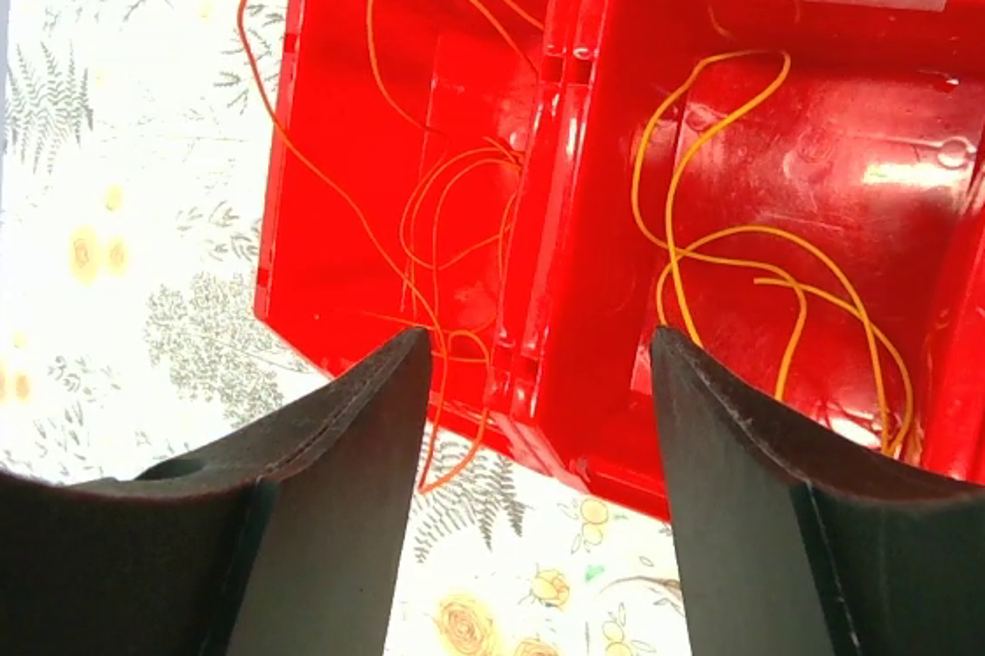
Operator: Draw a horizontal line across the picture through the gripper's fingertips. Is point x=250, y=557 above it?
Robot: No.
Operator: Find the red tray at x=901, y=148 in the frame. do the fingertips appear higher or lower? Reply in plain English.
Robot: The fingertips are lower in the frame.
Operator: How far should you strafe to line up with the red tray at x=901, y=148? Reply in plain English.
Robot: Close to 0.118 m right.
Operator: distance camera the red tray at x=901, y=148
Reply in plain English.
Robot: The camera is 0.224 m from the red tray at x=901, y=148.
